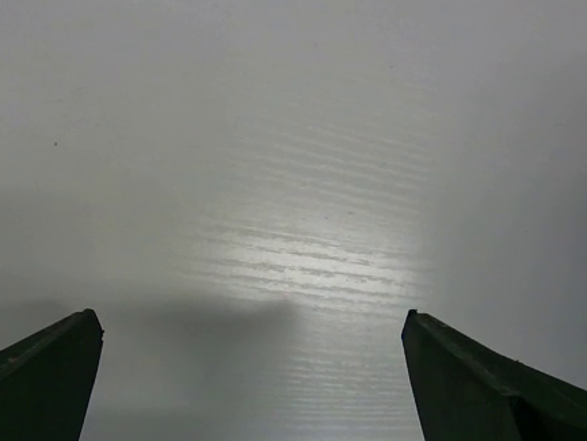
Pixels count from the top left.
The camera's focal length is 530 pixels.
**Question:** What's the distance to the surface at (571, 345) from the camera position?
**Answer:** Maybe 9.2 inches.

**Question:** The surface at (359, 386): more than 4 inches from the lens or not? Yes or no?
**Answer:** Yes

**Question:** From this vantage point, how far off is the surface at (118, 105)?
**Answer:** Depth: 7.4 inches.

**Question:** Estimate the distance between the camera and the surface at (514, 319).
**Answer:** 9.0 inches or so.

